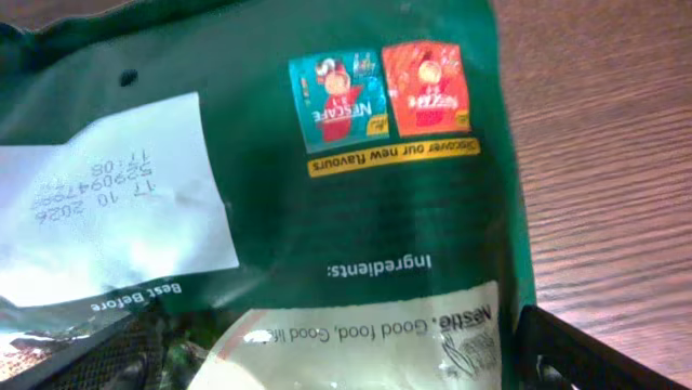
What's the camera depth reading for the spot at pixel [528, 33]? Tell me briefly.
0.143 m or so.

Is the spot at pixel [667, 138] out past 0.067 m from the camera? Write 1 for yes and 0 for no.
1

Is the gap between the camera and the spot at pixel [353, 104] smaller than 0.17 m? Write 1 for yes and 0 for no.
1

How far into the scene is the spot at pixel [480, 140], counting from the camera? Answer in a sentence.
The depth is 0.087 m.

How far away from the viewer does the spot at pixel [180, 16] sit? Answer in a sentence.
The camera is 0.141 m from the spot at pixel [180, 16].

